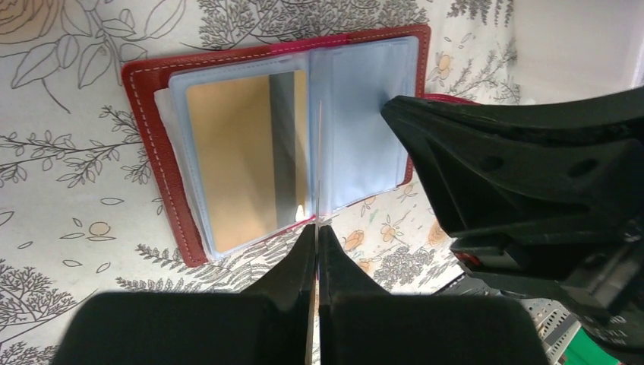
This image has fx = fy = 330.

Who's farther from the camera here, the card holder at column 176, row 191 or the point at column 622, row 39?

the point at column 622, row 39

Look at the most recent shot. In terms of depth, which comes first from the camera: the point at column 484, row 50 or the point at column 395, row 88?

the point at column 395, row 88

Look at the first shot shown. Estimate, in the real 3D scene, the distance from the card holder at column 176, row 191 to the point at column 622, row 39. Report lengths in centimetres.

~24.6 centimetres

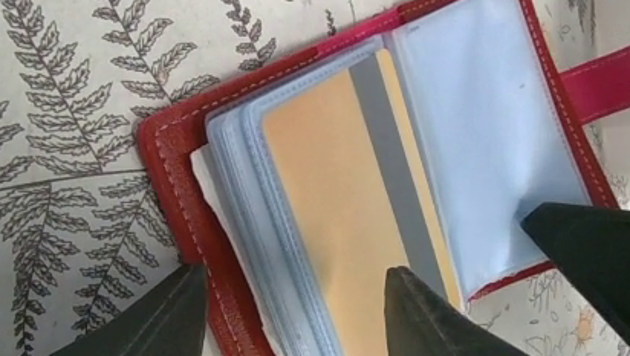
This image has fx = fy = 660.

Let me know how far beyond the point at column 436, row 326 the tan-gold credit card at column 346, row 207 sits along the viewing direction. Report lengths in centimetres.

~6.6 centimetres

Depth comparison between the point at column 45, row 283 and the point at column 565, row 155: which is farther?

the point at column 565, row 155

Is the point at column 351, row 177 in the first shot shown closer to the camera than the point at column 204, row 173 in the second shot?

no

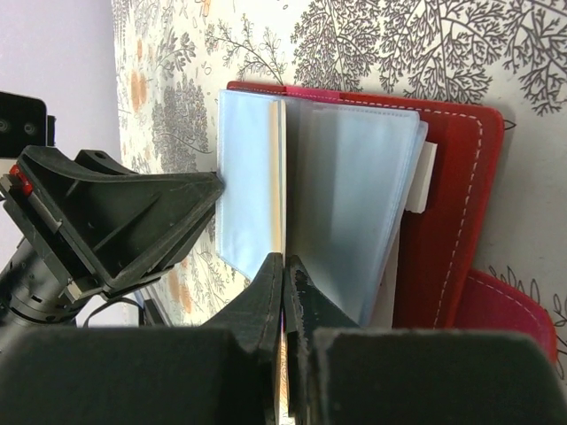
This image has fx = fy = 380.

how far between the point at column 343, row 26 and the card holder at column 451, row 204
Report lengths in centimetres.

~7.5 centimetres

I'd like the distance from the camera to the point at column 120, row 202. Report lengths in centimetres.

~21.2 centimetres

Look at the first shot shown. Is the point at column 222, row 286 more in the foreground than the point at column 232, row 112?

no

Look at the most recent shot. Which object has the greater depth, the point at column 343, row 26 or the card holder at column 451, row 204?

the point at column 343, row 26

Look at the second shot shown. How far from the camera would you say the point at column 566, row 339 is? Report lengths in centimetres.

~29.6 centimetres

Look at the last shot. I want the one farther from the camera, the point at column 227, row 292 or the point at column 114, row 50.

the point at column 114, row 50

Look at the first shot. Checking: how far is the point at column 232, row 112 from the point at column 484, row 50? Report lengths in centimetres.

~18.5 centimetres

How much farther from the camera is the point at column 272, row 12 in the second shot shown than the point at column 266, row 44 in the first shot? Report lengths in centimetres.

2.8 centimetres

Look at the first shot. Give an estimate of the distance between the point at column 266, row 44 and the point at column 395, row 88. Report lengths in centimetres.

~7.8 centimetres

